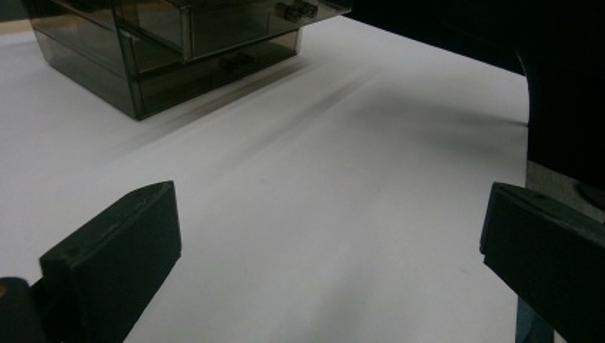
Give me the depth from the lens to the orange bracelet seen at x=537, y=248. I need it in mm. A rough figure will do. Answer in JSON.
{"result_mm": null}
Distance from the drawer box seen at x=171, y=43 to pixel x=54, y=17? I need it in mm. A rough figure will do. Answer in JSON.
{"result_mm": 136}
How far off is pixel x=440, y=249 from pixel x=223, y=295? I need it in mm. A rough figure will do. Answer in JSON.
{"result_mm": 139}
